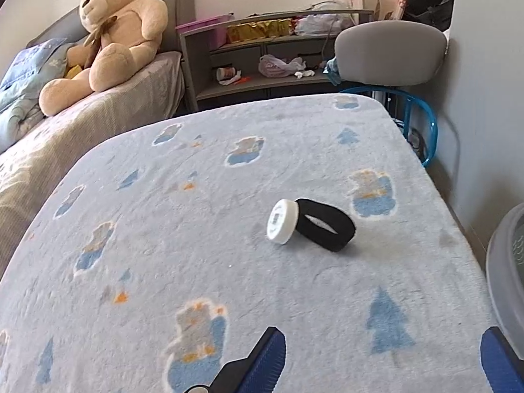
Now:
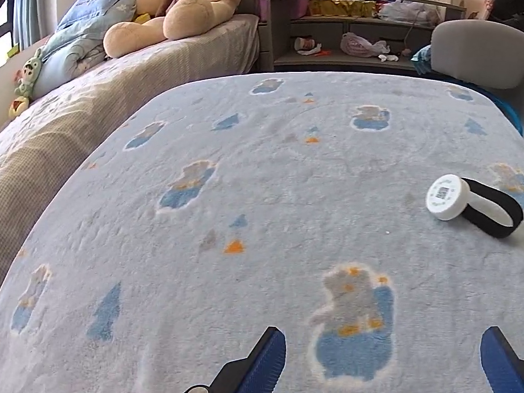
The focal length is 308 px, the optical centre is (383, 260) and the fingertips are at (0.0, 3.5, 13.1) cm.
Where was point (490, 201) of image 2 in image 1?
[316, 219]
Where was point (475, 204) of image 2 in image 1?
[309, 223]
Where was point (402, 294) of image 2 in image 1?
[233, 322]
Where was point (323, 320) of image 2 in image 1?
[173, 350]
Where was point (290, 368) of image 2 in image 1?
[151, 391]
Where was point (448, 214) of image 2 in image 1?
[282, 239]
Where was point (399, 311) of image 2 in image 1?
[229, 338]
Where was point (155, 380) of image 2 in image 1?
out of view
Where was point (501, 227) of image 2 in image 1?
[333, 241]
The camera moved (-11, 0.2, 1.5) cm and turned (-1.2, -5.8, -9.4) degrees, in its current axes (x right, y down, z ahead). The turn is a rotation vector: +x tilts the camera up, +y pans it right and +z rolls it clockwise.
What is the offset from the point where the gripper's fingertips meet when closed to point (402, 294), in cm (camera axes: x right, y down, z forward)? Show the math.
Match in image 1: (233, 322)
Lens distortion: too large to triangulate
Estimated depth ~ 20.6 cm
Right of the camera = (x - centre x) * depth / focal length = (402 - 383) * 20.6 / 308 = 1.3 cm
Down from the camera = (y - centre y) * depth / focal length = (294 - 260) * 20.6 / 308 = 2.3 cm
From the fingertips = (right, down, depth) - fingertips = (1.3, 2.3, 20.6) - (0.0, 3.5, 13.1) = (1.3, -1.2, 7.5) cm
Between the fingers? no
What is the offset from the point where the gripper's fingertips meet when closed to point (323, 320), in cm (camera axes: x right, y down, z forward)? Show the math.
Match in image 1: (173, 350)
Lens distortion: too large to triangulate
Estimated depth ~ 18.7 cm
Right of the camera = (x - centre x) * depth / focal length = (323 - 383) * 18.7 / 308 = -3.6 cm
Down from the camera = (y - centre y) * depth / focal length = (320 - 260) * 18.7 / 308 = 3.6 cm
From the fingertips = (right, down, depth) - fingertips = (-3.6, 3.6, 18.7) - (0.0, 3.5, 13.1) = (-3.6, 0.1, 5.6) cm
Between the fingers? no
